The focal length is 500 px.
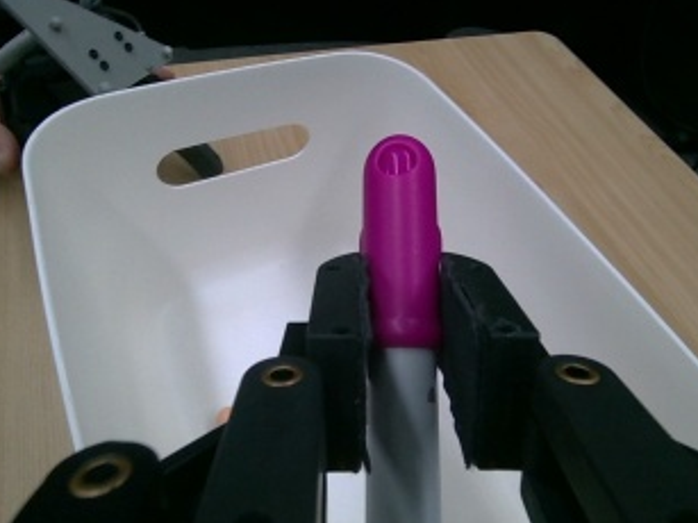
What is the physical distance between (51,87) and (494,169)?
24.8 cm

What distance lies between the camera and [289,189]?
29.9cm

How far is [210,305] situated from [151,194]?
0.288ft

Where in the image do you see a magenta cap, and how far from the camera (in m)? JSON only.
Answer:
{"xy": [401, 230], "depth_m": 0.097}

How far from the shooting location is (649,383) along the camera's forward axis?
179 mm

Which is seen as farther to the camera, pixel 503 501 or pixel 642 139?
pixel 642 139

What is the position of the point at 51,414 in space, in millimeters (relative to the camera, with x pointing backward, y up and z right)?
(-272, -84, -162)

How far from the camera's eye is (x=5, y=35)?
295 millimetres

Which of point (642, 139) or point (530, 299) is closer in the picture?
point (530, 299)

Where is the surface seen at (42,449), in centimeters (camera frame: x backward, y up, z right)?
(-26.2, -9.8, -16.1)

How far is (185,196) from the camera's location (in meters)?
0.266

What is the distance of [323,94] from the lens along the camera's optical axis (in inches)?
10.00

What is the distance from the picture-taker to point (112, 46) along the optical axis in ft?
0.890

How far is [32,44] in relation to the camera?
0.854 ft

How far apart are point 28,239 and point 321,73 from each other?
23.5cm

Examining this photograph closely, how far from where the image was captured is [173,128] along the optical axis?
0.232 m

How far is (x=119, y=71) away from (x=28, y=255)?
14.2cm

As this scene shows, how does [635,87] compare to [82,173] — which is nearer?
[82,173]
